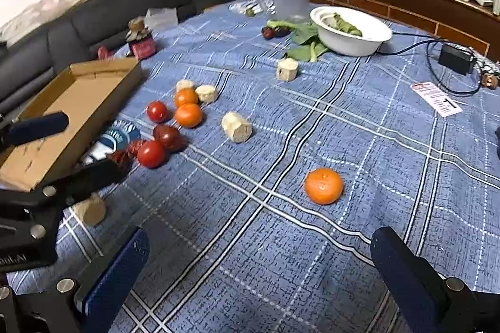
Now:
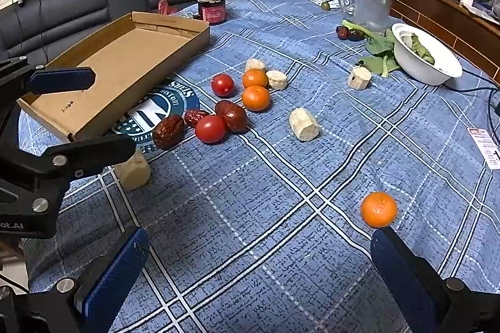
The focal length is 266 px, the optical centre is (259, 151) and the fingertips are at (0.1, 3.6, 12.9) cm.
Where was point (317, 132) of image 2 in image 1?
[251, 131]
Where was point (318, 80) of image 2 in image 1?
[246, 82]
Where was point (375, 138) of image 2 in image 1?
[311, 121]
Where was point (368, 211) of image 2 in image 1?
[312, 190]
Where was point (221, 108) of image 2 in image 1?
[157, 133]
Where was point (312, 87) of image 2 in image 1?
[241, 91]
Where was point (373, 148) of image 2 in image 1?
[309, 130]
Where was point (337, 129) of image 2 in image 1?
[270, 122]
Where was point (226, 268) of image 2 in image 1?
[187, 276]
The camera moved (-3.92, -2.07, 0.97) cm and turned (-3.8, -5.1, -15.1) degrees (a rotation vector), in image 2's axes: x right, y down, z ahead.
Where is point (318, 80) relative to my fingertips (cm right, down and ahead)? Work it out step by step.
Same point in image 1: (246, 82)
Lens distortion: too large to triangulate
Depth: about 34.8 cm
Right of the camera: about 8.1 cm
Down from the camera: about -9.7 cm
From the fingertips = (right, down, depth) - fingertips = (8.1, -9.7, 34.8) - (0.1, 3.6, 12.9) = (8.0, -13.3, 21.9) cm
Between the fingers? no
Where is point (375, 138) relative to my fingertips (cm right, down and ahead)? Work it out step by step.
Same point in image 1: (311, 121)
Lens distortion: too large to triangulate
Depth: about 30.1 cm
Right of the camera: about 14.1 cm
Down from the camera: about -1.5 cm
From the fingertips = (right, down, depth) - fingertips = (14.1, -1.5, 30.1) - (0.1, 3.6, 12.9) = (14.0, -5.1, 17.2) cm
Between the fingers? no
